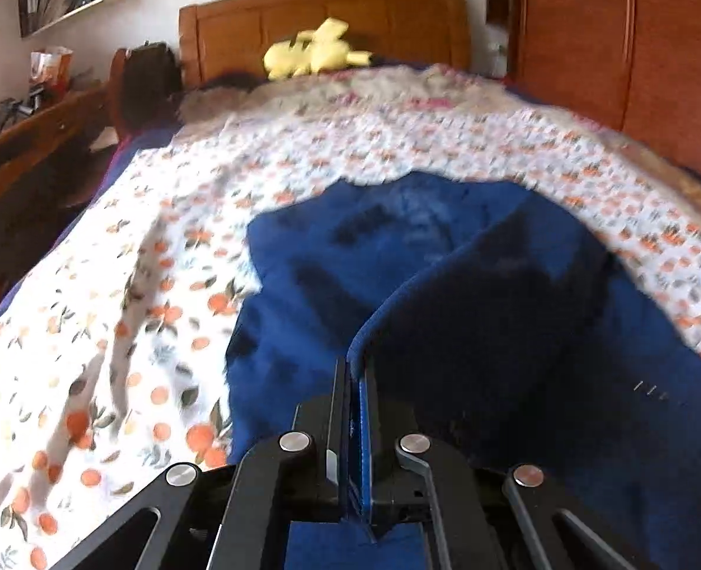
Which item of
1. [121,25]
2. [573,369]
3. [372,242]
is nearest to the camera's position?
[573,369]

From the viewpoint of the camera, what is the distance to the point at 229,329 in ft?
1.163

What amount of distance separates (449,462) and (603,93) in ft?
4.473

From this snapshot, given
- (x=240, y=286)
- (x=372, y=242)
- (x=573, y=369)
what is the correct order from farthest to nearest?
(x=372, y=242), (x=240, y=286), (x=573, y=369)

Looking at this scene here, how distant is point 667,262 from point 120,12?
237.4 cm

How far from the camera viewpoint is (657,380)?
0.738 feet

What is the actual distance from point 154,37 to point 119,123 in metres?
0.935

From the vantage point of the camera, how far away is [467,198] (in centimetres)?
51.0

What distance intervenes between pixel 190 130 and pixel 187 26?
0.881 meters

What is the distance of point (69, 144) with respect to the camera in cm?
111.2

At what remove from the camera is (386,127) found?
34.04 inches

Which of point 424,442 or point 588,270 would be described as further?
point 588,270

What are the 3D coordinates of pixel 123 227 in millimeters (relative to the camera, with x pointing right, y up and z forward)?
(-410, 102, 556)

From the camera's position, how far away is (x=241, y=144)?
85.5cm

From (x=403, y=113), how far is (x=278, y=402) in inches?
37.99

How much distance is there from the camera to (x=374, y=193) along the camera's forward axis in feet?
1.755

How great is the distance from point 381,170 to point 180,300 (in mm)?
434

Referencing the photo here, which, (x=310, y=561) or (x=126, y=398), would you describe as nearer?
(x=310, y=561)

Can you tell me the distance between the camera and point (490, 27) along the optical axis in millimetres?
1583

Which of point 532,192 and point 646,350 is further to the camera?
point 532,192

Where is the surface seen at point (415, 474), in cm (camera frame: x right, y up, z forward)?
(1.4, -4.2, 7.1)

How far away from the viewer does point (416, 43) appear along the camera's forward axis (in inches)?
60.20

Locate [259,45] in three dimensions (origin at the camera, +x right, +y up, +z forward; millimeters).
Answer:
(-449, 1160, 1435)
